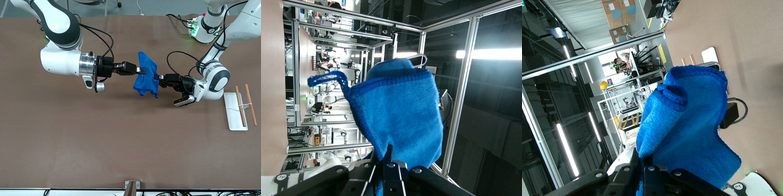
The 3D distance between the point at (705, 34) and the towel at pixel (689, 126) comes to 0.743 meters.
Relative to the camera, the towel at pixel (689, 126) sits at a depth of 0.158 meters.
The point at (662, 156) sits 0.150 meters from the camera.
